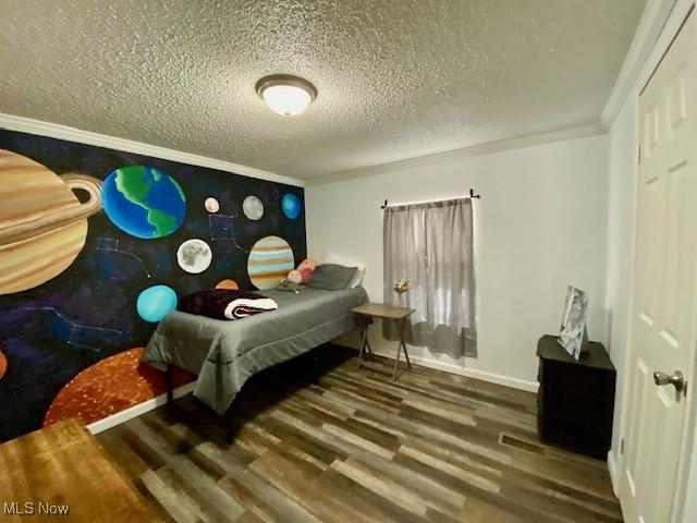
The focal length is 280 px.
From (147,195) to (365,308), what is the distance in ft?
7.56

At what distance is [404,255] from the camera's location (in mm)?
3180

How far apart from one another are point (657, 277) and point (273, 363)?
226 centimetres

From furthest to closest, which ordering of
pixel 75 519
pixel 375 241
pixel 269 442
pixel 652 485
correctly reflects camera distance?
pixel 375 241 → pixel 269 442 → pixel 652 485 → pixel 75 519

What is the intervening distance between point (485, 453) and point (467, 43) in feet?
7.74

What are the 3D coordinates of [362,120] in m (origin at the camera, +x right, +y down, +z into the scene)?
(0.10, -1.02, 2.05)

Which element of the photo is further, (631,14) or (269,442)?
(269,442)

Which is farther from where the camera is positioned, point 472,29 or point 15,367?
point 15,367

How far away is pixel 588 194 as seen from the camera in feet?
7.42

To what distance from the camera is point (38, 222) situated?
1905mm

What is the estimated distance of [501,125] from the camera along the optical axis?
221cm

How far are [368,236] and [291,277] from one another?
3.50 feet

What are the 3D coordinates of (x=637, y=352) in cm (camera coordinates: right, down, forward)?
(136, 43, 133)

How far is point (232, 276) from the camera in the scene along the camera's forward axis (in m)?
3.13

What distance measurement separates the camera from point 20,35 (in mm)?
1128

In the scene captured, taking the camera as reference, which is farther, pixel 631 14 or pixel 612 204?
pixel 612 204

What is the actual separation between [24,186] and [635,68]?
3.59 metres

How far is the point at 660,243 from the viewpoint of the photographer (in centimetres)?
108

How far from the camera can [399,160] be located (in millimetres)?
3105

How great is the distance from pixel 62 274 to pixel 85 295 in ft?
0.69

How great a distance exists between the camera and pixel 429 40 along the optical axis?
1243 millimetres

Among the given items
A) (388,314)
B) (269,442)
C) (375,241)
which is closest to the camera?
(269,442)

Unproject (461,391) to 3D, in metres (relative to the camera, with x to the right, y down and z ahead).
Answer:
(1.05, 1.21, 2.63)
